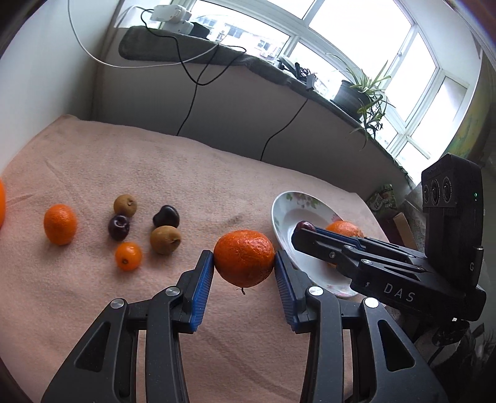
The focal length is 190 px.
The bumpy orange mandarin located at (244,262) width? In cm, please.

3.8

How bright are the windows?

Very bright, partly overexposed

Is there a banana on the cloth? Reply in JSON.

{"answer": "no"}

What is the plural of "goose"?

The plural of "goose" is "geese".

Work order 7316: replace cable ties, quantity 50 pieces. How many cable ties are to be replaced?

50 pieces

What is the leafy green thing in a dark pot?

It is a potted plant with long, narrow leaves.

